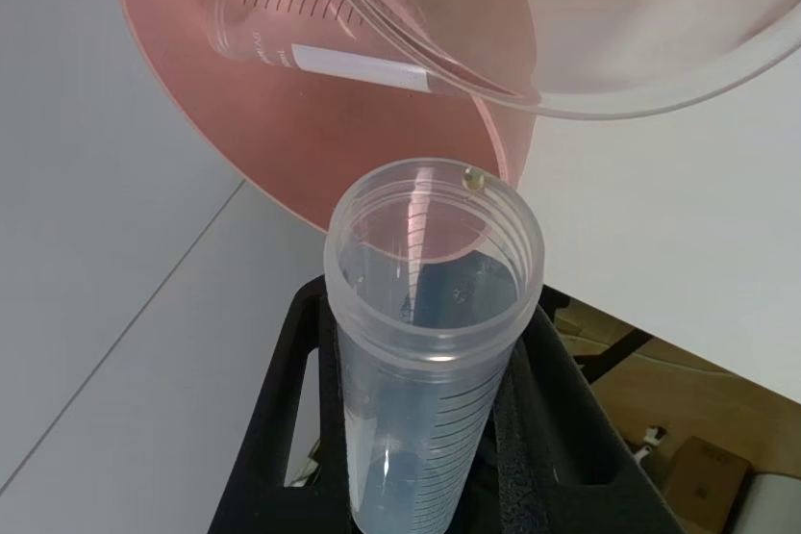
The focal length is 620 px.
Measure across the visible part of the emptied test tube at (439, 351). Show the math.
Actual size: about 3.1 cm
Edge pixels: (338, 363), (514, 343)
Apparent size = sqrt((514 - 338)^2 + (363 - 343)^2) = 177 px
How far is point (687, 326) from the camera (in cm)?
32.7
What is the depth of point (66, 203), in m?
0.31
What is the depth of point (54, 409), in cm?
36.5
